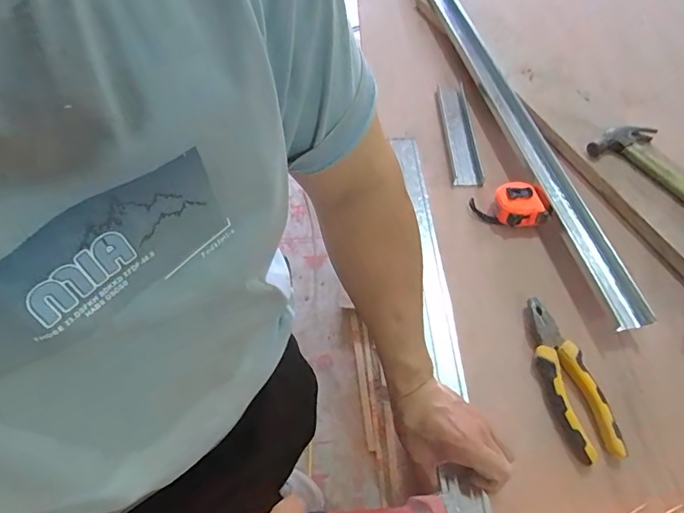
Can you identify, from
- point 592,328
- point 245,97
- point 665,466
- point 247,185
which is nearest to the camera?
point 245,97

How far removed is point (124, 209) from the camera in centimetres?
21.2

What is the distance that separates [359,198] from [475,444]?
0.837 ft

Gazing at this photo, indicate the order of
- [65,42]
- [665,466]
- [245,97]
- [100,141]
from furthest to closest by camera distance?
[665,466] → [245,97] → [100,141] → [65,42]

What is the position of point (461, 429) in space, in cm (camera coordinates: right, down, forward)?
(11.6, 16.7, 43.0)

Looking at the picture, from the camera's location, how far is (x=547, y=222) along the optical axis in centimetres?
63.1

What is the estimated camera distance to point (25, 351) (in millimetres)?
202

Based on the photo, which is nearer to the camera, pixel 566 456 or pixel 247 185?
pixel 247 185

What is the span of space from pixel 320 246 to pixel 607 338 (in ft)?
3.21

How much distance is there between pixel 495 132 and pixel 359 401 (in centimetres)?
83.0

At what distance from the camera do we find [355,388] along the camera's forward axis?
1286 mm

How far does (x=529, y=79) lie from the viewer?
2.639 feet

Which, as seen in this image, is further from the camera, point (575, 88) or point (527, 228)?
point (575, 88)

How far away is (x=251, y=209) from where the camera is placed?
0.891ft

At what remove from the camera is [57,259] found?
0.20m

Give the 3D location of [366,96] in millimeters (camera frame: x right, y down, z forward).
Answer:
(18, -116, 326)

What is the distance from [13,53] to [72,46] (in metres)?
0.02

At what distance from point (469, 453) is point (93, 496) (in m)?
0.30

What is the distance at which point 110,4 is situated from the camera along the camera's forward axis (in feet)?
0.56

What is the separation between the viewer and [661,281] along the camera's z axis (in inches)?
23.57

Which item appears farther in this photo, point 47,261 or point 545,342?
point 545,342

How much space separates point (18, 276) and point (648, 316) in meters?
0.63

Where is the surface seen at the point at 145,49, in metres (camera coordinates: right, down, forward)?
(-0.079, -0.083, 0.184)
